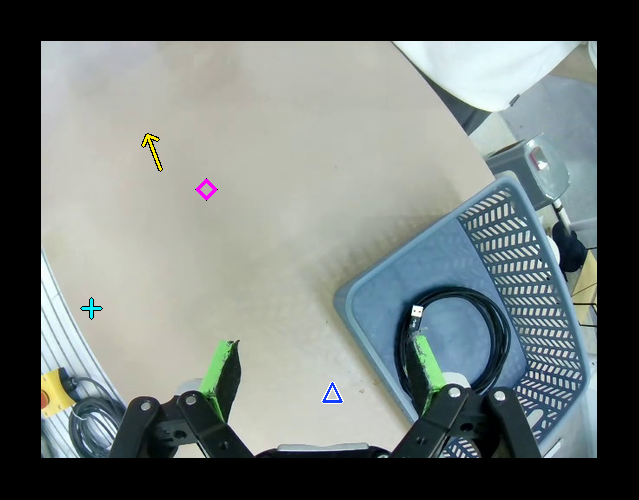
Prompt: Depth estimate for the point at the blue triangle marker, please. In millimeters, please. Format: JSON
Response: {"answer_mm": 355}

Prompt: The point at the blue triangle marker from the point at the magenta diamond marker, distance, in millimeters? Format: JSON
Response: {"answer_mm": 286}

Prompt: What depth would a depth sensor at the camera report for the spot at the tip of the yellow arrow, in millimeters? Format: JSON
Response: {"answer_mm": 347}

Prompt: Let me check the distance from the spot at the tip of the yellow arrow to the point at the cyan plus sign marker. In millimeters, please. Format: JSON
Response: {"answer_mm": 233}

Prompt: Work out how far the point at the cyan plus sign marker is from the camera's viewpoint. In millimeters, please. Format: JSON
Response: {"answer_mm": 320}

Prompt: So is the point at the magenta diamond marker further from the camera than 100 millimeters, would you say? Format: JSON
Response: {"answer": true}

